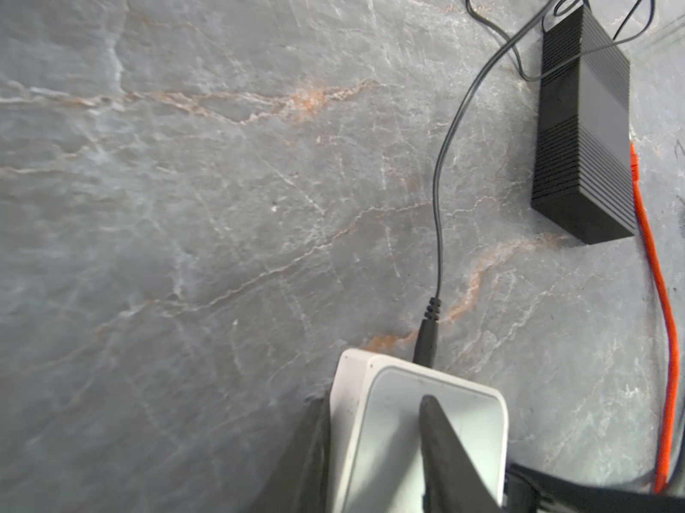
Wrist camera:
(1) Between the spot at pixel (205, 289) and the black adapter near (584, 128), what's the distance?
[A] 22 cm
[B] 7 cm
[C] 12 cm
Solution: A
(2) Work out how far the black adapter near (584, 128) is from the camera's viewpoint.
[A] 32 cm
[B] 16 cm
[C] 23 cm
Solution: B
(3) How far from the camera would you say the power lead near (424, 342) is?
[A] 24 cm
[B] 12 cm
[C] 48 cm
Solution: B
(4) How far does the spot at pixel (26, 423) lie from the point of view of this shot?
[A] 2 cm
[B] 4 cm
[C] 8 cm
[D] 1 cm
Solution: C
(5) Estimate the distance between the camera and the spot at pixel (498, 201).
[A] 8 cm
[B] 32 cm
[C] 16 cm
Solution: C
